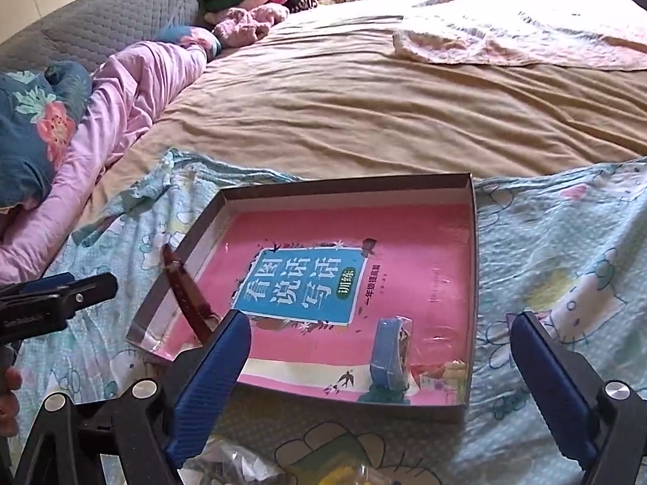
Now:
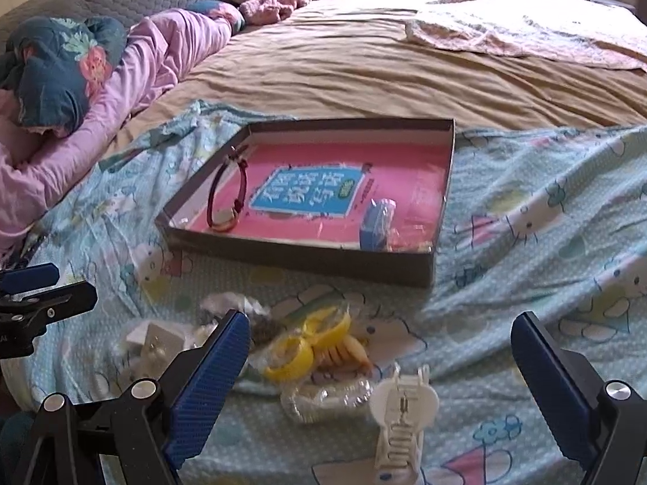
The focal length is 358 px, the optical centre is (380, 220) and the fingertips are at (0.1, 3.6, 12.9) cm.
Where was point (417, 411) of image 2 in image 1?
out of view
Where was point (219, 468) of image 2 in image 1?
out of view
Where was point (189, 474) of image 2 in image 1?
out of view
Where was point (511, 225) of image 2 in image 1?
[557, 329]
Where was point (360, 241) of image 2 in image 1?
[371, 375]
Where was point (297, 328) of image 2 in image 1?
out of view
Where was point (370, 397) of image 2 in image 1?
out of view
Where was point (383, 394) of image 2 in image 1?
out of view
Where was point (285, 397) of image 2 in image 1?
out of view
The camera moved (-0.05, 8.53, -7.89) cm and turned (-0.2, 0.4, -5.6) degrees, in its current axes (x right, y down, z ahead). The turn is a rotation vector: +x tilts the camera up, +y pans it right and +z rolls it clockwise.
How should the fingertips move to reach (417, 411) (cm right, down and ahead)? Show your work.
In image 1: out of view, so can't triangulate
Depth by eye: about 18.1 cm
Right of the camera: about 2.1 cm
Down from the camera: about 10.8 cm
Offset = (right, down, depth) - fingertips = (2.1, 10.8, 18.1) - (0.1, 3.6, 12.9) = (2.0, 7.2, 5.2) cm
Between the fingers? no
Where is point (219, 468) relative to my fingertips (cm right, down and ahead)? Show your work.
In image 1: out of view, so can't triangulate
Depth by eye: about 18.0 cm
Right of the camera: about -10.9 cm
Down from the camera: about 16.8 cm
Offset = (right, down, depth) - fingertips = (-10.9, 16.8, 18.0) - (0.1, 3.6, 12.9) = (-11.0, 13.2, 5.1) cm
Between the fingers? no
